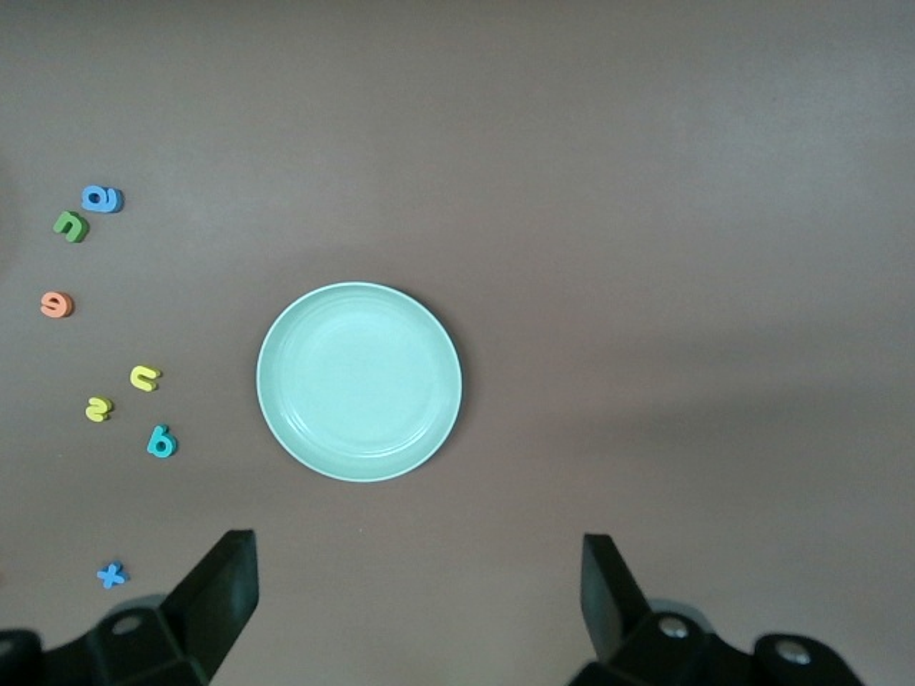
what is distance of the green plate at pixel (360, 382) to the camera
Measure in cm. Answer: 55.5 cm
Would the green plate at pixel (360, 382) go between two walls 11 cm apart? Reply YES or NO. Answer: NO
